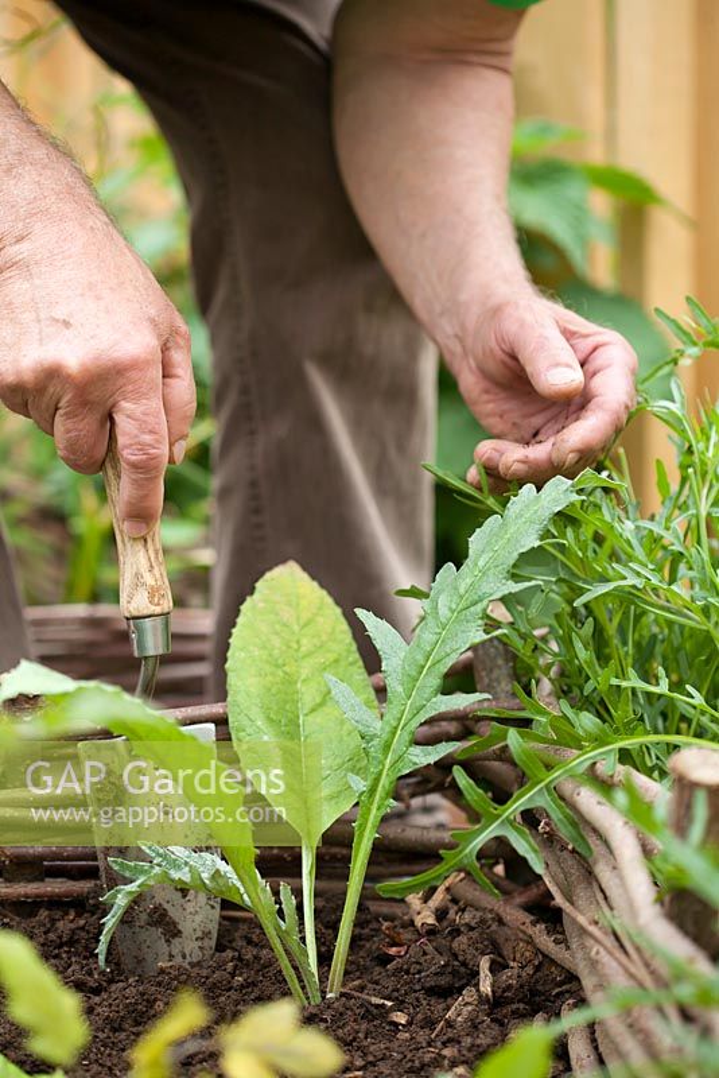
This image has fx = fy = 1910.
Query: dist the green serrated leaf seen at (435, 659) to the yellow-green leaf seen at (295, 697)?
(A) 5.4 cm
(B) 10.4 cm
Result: B
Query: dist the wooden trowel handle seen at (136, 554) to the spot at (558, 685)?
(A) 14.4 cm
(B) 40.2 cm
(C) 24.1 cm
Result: C
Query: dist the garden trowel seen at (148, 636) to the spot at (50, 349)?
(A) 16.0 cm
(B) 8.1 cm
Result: A
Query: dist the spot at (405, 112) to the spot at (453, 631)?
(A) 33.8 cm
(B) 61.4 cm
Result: B
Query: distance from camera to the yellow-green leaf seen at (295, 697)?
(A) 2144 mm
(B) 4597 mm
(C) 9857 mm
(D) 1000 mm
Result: D
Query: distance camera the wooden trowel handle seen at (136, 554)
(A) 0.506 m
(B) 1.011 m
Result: B
